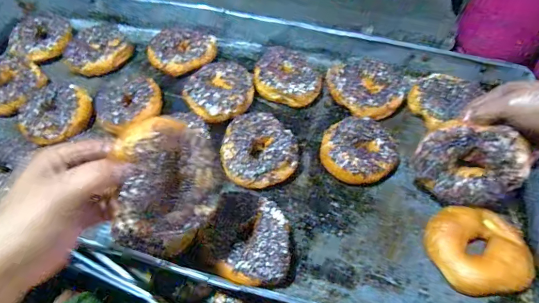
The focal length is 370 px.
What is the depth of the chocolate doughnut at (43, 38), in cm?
61.1
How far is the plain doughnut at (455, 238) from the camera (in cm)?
39.9
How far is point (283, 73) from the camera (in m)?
0.525
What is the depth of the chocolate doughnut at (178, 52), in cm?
56.7
